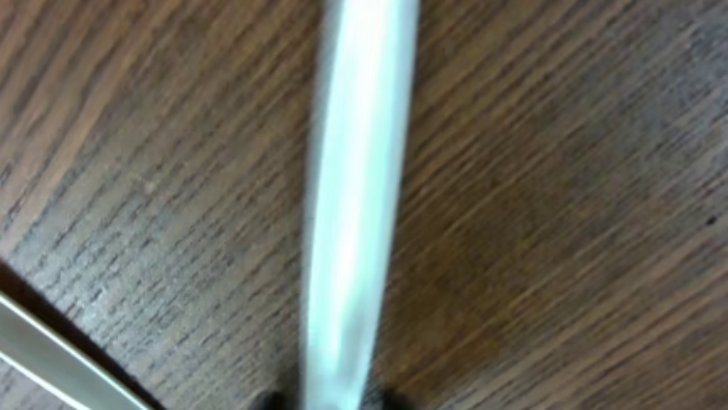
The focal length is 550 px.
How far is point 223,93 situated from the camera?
80mm

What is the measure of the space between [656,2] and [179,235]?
3.01 inches

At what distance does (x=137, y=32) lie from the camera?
78mm

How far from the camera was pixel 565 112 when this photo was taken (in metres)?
0.079

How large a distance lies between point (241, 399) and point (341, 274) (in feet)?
0.104

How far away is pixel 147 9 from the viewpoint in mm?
77

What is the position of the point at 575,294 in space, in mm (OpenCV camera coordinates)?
(33, 14, 88)

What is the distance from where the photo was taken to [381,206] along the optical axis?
0.271 ft

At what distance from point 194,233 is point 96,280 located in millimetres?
20

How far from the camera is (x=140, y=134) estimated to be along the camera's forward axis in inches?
3.25

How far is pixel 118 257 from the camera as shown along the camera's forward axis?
0.089 meters

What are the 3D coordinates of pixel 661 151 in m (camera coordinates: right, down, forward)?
(0.042, -0.008, 0.081)

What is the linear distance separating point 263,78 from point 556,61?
0.041 m

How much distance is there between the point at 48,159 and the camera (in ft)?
0.276

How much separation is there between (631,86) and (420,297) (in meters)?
0.043

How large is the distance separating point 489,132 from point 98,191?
0.061 metres

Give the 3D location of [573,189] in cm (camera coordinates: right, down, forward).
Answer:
(3.1, -0.2, 8.3)

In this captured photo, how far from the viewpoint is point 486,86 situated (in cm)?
7.9
